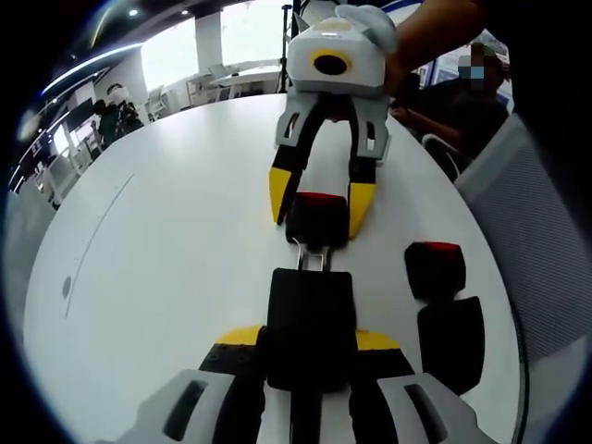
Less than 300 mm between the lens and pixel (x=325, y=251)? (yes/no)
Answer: yes
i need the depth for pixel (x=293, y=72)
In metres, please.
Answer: 0.114 m
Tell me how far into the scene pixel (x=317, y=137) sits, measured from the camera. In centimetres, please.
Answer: 29.7 cm
